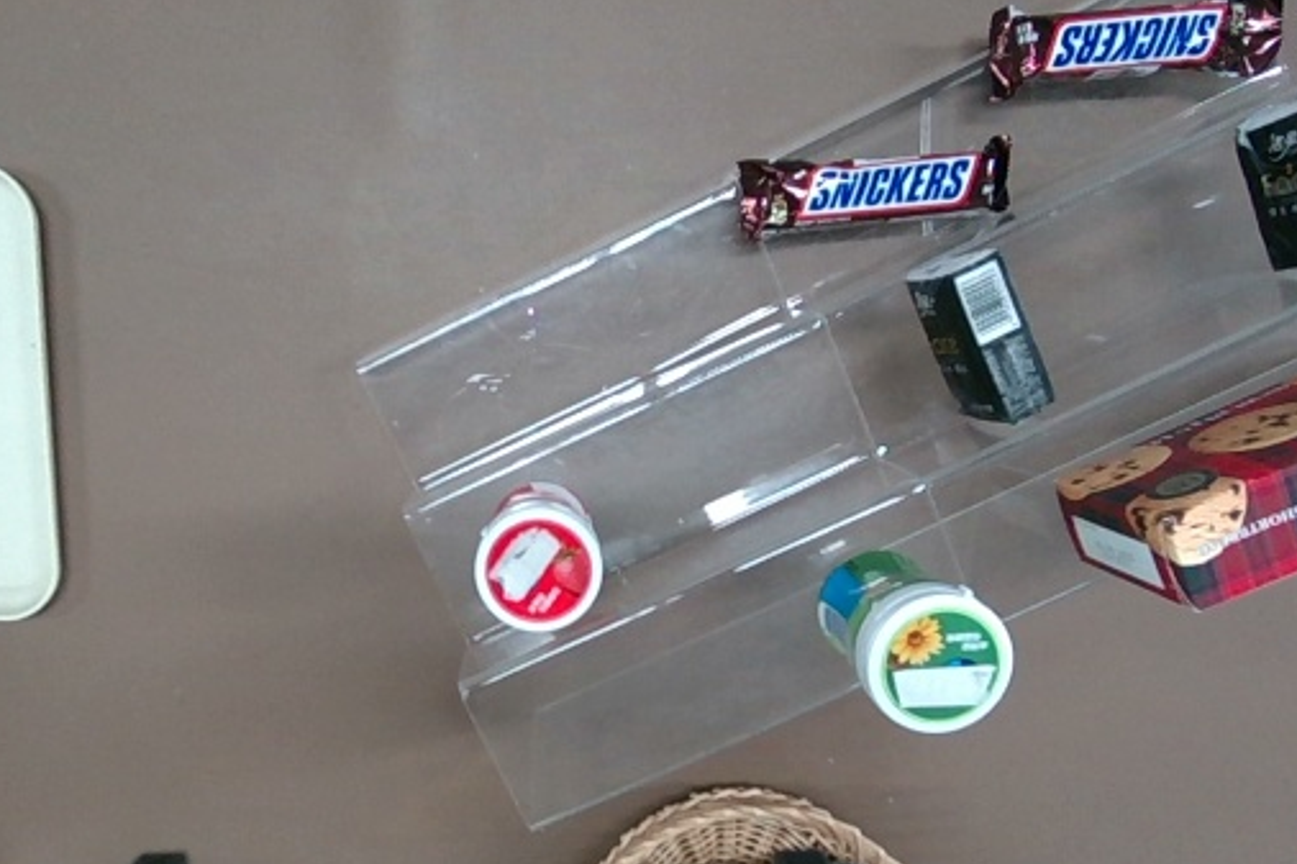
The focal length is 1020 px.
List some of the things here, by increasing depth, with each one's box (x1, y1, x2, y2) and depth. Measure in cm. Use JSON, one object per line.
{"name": "white tub with green lid", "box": [820, 551, 1012, 733], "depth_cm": 36.1}
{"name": "small white red container", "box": [474, 482, 605, 633], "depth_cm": 40.6}
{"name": "small black box", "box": [907, 249, 1053, 423], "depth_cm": 43.3}
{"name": "Snickers candy bar", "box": [738, 136, 1012, 241], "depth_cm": 50.2}

